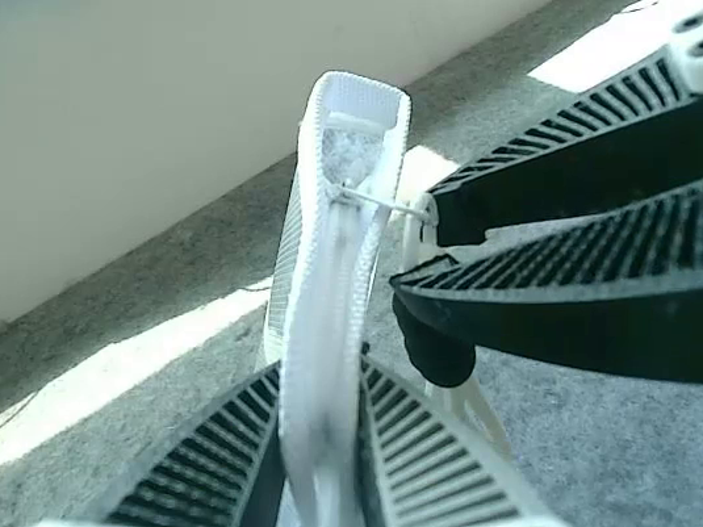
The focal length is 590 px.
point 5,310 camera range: 0.491 metres
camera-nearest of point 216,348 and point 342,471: point 342,471
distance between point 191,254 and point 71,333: 0.111 metres
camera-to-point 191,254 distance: 0.500 metres
